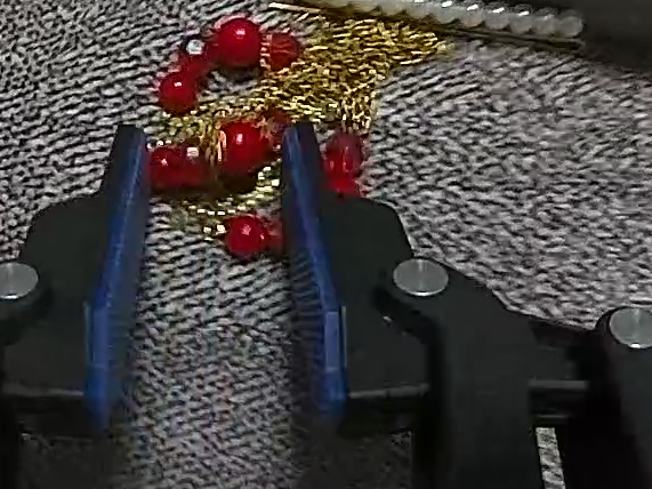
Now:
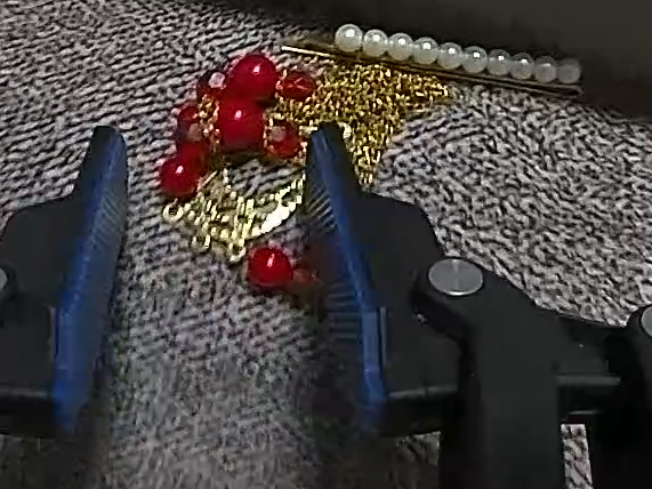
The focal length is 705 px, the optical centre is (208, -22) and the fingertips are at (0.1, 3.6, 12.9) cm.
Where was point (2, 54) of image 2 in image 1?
out of view
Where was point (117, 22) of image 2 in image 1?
out of view
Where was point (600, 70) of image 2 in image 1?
[603, 22]
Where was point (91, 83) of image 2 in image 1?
[74, 48]
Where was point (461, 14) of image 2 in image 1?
out of view
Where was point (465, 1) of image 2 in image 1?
out of view
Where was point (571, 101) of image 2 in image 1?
[574, 55]
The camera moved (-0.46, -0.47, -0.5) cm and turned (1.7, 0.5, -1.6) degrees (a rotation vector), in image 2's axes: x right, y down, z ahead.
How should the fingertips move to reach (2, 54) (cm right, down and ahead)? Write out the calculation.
Same point in image 1: out of view, so can't triangulate
Estimated depth: about 15.8 cm
Right of the camera: about -4.8 cm
Down from the camera: about 1.8 cm
Offset = (right, down, depth) - fingertips = (-4.8, 1.8, 15.8) - (0.1, 3.6, 12.9) = (-4.9, -1.8, 2.9) cm
Would closing now pinch that exact spot? no
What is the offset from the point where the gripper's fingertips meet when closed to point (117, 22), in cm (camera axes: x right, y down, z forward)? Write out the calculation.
Same point in image 1: out of view, so can't triangulate
Estimated depth: about 16.2 cm
Right of the camera = (x - centre x) * depth / focal length = (117 - 208) * 16.2 / 705 = -2.1 cm
Down from the camera = (y - centre y) * depth / focal length = (22 - (-22)) * 16.2 / 705 = 1.0 cm
Offset = (right, down, depth) - fingertips = (-2.1, 1.0, 16.2) - (0.1, 3.6, 12.9) = (-2.2, -2.6, 3.3) cm
Would closing now pinch that exact spot? no
